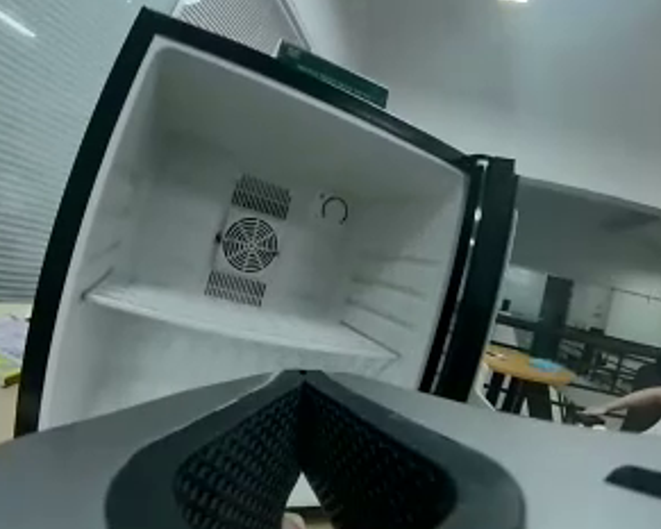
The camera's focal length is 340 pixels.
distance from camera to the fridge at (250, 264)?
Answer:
Measured from the camera, the fridge at (250, 264) is 49.3 centimetres away.
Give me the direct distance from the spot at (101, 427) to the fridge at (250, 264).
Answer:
From the spot at (101, 427) to the fridge at (250, 264) it is 42.9 centimetres.
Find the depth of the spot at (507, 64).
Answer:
The z-distance from the camera to the spot at (507, 64) is 242.5 centimetres.
